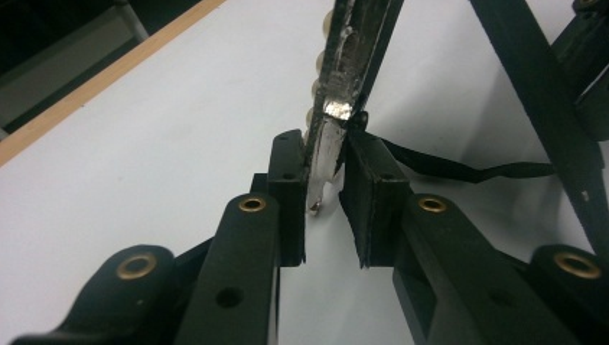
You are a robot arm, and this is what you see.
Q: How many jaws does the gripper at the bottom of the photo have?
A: Two jaws
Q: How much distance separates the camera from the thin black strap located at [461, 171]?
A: It's 0.161 m away.
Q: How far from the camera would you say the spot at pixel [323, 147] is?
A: That's 0.097 m.
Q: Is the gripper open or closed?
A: The gripper is partly open, with a gap between its jaws.
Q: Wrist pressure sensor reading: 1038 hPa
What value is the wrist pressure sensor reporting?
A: The wrist pressure sensor reports 1038 hPa.
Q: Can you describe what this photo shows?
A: A black gripper with brass-coloured fittings reaches over a plain white surface with a wood-coloured edge. A long dark bar with a pale, rough-looking end stands near the gripper's tips. Dark strips and bars are visible on the right side.
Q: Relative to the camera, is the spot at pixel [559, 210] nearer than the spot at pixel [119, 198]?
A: Yes.
